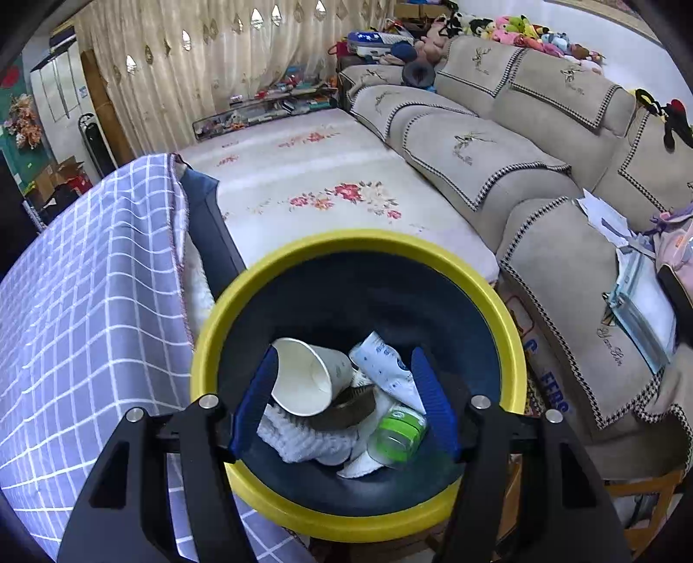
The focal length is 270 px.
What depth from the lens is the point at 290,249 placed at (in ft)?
0.72

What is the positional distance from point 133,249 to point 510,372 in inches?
12.71

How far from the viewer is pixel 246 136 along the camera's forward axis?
66.25 inches

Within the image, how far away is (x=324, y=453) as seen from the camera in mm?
195

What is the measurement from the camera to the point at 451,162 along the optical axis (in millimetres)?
853

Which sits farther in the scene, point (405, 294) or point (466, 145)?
point (466, 145)

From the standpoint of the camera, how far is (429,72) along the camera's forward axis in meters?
1.37

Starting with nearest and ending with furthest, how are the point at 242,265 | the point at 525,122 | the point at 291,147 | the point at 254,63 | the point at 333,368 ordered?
the point at 333,368
the point at 242,265
the point at 525,122
the point at 291,147
the point at 254,63

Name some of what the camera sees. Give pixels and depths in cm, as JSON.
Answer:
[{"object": "floral-covered low table", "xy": [325, 189], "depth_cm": 110.3}, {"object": "white paper cup", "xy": [307, 377], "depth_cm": 23.5}, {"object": "small green bottle", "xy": [399, 434], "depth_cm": 24.2}, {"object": "white wrapper", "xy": [385, 369], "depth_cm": 28.6}, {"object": "beige sofa", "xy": [541, 182], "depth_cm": 65.7}]

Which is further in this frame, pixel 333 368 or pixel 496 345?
pixel 333 368

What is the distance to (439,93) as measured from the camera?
1.40 metres

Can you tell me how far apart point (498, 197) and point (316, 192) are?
2.385 ft

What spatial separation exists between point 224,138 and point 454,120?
1711 mm

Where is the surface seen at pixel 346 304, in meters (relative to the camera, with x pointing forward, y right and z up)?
(0.268, 0.002, -0.021)

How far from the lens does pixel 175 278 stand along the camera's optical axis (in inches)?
8.37

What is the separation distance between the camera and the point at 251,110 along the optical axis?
183.3cm

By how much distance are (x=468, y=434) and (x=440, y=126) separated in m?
1.17

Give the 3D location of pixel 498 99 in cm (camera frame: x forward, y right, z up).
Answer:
(101.7, 84.5, 101.2)
